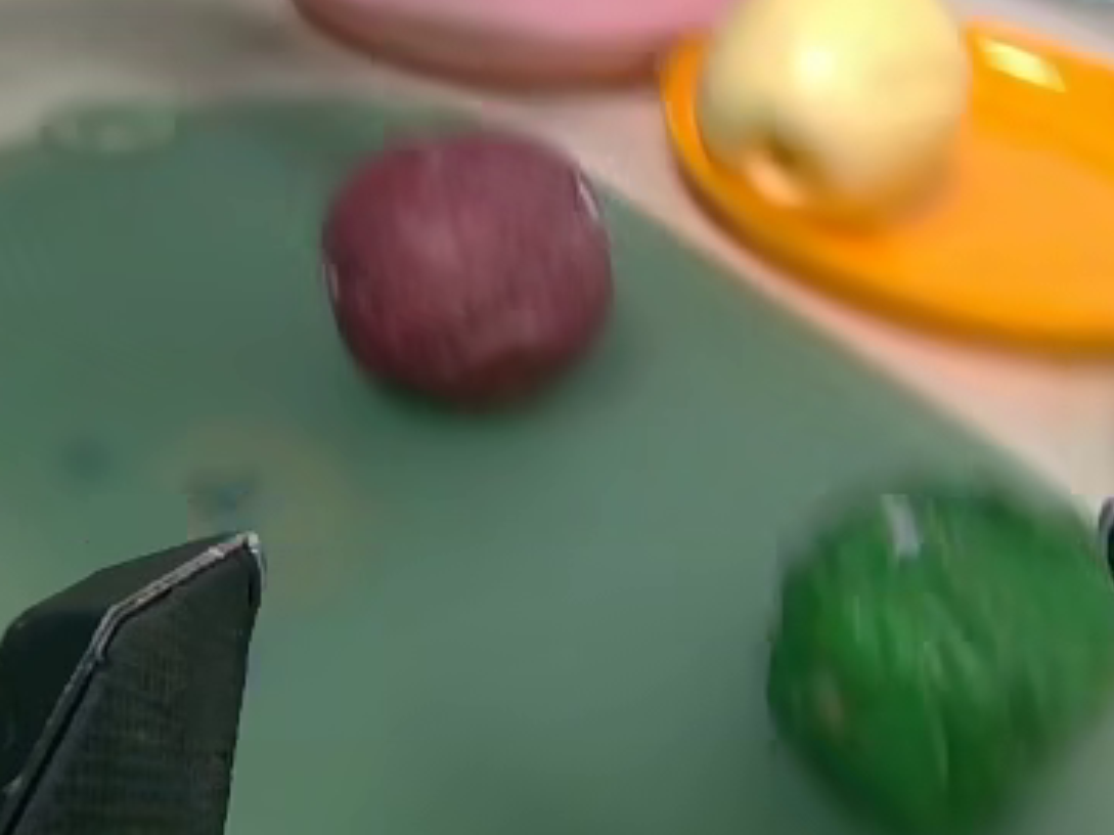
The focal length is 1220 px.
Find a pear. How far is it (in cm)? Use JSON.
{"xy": [836, 66], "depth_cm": 31.7}
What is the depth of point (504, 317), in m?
0.239
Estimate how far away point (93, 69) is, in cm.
37.5
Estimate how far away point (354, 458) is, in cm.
25.5
